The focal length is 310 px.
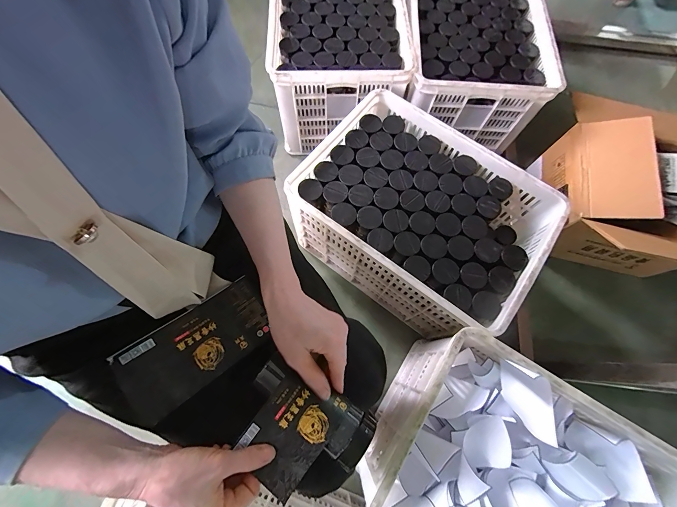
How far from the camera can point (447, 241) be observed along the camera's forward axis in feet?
2.426

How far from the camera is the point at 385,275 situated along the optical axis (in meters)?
0.766

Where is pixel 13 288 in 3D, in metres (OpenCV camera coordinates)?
(-0.243, 0.026, 0.230)

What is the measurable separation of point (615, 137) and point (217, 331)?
1143 mm

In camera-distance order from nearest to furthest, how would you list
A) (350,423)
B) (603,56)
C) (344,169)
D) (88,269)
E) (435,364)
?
(88,269) → (350,423) → (435,364) → (344,169) → (603,56)

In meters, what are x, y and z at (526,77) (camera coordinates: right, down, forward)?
(0.559, -0.523, 0.912)

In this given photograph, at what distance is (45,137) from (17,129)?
0.048ft

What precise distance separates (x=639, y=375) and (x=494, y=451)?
0.306 metres

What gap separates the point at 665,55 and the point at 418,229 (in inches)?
62.31

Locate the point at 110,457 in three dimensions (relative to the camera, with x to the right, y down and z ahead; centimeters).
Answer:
(-21.9, 19.6, 29.5)

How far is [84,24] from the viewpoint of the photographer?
18.2 cm

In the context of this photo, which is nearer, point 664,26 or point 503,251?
point 503,251

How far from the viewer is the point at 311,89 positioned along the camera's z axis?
2.965 feet

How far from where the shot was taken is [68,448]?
0.289 meters

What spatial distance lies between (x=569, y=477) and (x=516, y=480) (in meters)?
0.091

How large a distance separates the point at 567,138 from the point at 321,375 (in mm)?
1030

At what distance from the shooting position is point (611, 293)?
103.2cm

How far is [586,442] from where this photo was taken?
0.666 metres

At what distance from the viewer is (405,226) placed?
754 millimetres

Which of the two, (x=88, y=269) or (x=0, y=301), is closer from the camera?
(x=0, y=301)

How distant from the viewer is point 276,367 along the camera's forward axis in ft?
1.287

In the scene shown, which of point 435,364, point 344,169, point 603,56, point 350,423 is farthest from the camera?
point 603,56

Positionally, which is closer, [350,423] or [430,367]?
[350,423]
